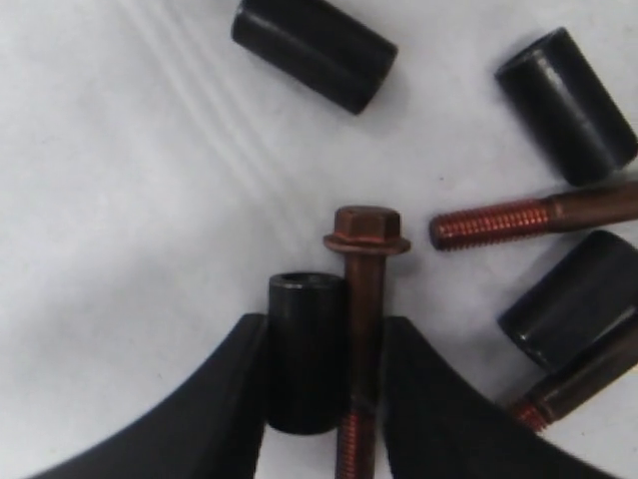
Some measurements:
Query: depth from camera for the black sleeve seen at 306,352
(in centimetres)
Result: I'd estimate 10.9 cm.
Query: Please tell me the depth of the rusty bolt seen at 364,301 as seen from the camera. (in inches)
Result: Somewhere near 4.5 in.
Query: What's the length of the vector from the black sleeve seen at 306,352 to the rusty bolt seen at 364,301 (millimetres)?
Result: Looks like 17 mm.
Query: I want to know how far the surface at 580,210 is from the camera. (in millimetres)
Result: Approximately 118 mm.
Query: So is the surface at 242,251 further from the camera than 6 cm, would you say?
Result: yes
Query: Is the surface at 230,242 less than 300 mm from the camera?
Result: yes
